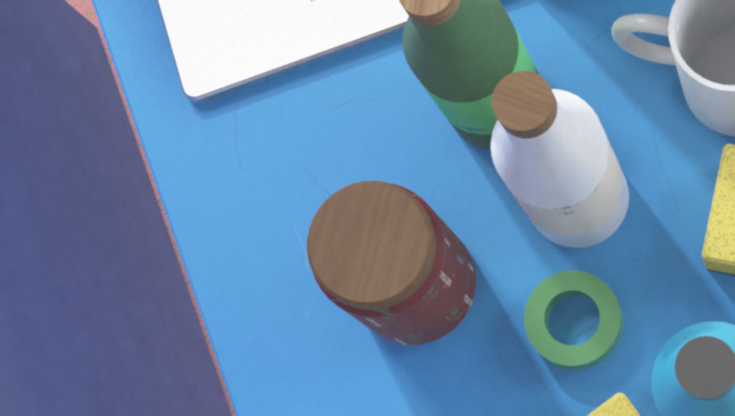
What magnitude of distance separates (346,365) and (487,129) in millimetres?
166

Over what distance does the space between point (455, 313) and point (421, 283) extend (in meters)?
0.092

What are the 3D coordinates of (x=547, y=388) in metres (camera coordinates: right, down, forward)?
(0.104, 0.105, 1.251)

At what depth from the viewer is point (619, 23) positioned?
120.0 cm

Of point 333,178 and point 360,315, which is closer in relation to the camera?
point 360,315

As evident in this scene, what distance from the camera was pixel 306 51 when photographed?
131.0 centimetres

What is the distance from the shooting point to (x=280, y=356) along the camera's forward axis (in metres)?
1.288

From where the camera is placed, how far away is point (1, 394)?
4.498 feet

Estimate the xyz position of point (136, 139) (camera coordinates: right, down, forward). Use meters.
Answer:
(-0.218, -0.065, 2.044)

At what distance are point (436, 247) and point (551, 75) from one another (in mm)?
178

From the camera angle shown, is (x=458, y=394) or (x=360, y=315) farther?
(x=458, y=394)

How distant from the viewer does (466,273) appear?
1.234 m

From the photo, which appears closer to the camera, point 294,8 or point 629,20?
point 629,20

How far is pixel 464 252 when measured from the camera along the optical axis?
1.237 meters

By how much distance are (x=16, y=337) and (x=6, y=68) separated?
32.1cm

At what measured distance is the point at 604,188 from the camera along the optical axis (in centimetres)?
116.9

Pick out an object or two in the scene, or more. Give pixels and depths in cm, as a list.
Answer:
- jar (391,262): 114.6 cm
- bottle (556,161): 110.2 cm

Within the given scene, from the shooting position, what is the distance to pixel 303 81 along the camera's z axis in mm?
1320
